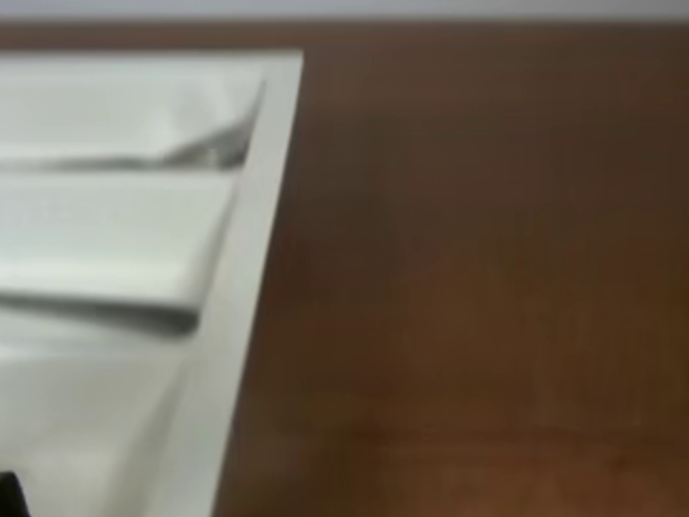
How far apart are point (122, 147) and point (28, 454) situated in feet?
0.647

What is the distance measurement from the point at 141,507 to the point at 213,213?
0.453 ft

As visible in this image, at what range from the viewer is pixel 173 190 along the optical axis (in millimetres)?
327

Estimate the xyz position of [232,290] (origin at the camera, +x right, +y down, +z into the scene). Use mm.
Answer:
(-44, 13, 277)

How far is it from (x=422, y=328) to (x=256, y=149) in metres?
0.126

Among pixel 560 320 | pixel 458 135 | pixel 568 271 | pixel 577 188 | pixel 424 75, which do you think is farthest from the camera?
pixel 424 75

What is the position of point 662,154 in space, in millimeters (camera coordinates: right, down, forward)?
(194, -63, 413)

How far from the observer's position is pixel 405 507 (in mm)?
251

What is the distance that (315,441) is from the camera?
0.276m

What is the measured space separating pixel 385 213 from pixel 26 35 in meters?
0.368

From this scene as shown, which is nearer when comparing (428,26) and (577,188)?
(577,188)

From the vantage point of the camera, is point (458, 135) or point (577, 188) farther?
point (458, 135)

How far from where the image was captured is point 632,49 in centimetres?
52.7

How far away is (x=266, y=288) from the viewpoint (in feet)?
1.134

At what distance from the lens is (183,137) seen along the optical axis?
405mm

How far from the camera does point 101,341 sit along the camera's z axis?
1.047 feet

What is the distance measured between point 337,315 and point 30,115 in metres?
0.222

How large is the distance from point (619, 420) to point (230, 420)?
0.154 meters

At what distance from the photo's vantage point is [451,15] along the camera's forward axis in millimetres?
558

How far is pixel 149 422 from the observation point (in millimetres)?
260

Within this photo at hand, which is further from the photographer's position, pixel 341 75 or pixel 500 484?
pixel 341 75

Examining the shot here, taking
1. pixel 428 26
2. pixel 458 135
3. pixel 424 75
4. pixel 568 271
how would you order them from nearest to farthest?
pixel 568 271, pixel 458 135, pixel 424 75, pixel 428 26

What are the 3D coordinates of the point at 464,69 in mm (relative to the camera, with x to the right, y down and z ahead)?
(91, -143, 518)
